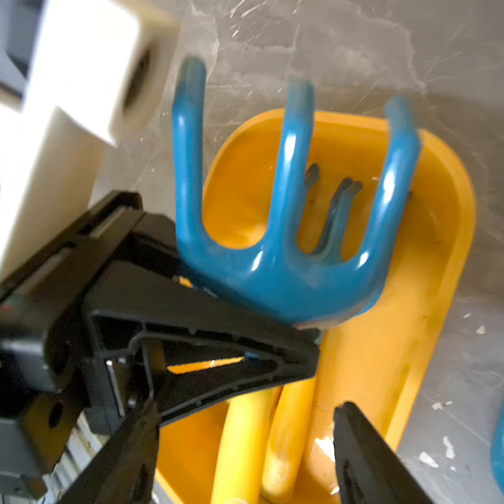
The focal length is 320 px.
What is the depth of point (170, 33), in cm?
8.2
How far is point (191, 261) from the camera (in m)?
0.119
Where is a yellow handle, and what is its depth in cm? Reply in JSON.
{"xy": [241, 453], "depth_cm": 17.8}
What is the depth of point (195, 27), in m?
0.380
